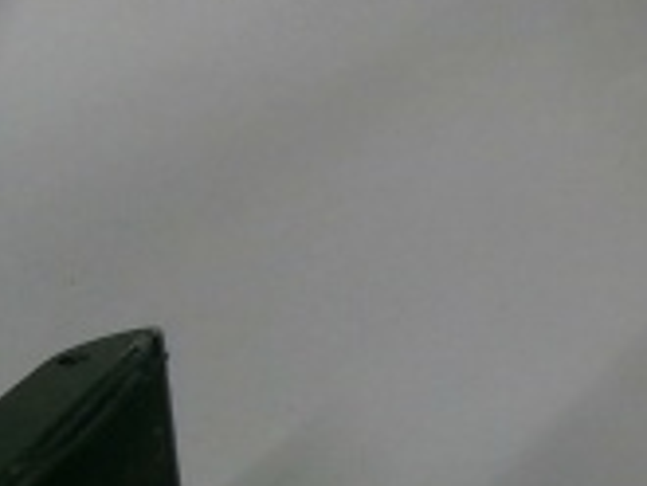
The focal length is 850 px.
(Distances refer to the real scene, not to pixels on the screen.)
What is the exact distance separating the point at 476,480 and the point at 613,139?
74mm

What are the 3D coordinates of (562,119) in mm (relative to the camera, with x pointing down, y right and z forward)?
(-24, 46, 161)

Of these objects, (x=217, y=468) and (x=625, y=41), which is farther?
(x=625, y=41)

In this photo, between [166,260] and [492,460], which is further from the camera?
[166,260]

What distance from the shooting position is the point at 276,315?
0.138 metres

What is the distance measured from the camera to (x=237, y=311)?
0.139 m

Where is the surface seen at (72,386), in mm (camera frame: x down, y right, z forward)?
(13, -22, 78)

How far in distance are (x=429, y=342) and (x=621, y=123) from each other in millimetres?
62

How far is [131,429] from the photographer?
8.1 cm

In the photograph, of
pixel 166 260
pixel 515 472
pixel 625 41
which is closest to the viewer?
pixel 515 472

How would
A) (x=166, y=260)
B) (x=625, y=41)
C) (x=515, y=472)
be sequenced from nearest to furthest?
(x=515, y=472)
(x=166, y=260)
(x=625, y=41)

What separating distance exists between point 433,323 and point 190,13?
3.30 inches

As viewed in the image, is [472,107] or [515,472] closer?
[515,472]

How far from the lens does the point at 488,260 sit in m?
0.143

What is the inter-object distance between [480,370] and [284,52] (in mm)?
77

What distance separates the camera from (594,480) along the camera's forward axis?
0.119 metres

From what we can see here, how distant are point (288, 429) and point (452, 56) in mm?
84

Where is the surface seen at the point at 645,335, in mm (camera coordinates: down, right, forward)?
(15, 53, 133)

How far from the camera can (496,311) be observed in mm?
137

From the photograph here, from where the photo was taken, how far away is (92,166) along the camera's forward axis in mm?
156

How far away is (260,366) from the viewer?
0.133 meters

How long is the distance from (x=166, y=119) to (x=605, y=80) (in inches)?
3.33

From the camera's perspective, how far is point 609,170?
15.3 cm
